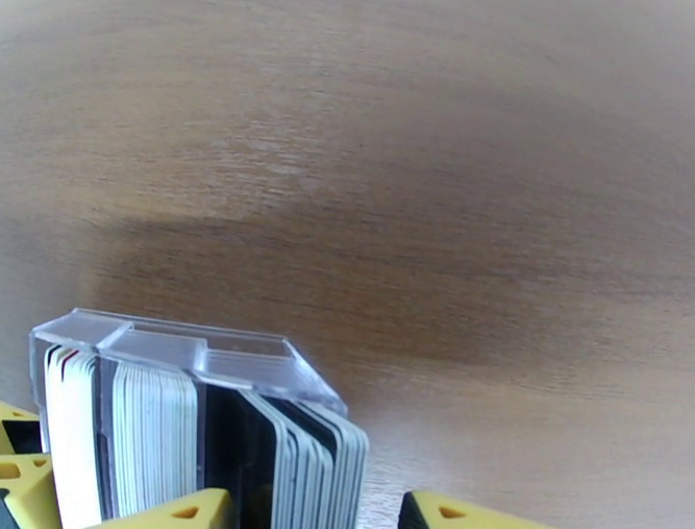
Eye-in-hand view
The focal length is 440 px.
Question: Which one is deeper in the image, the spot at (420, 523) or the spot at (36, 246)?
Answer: spot at (36, 246)

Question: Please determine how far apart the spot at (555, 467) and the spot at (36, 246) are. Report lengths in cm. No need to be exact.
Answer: 24

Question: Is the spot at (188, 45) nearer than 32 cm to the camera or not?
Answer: Yes

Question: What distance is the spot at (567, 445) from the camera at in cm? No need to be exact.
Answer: 15

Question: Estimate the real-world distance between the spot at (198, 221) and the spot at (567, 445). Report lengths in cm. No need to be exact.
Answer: 17

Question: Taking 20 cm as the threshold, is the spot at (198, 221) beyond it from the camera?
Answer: No

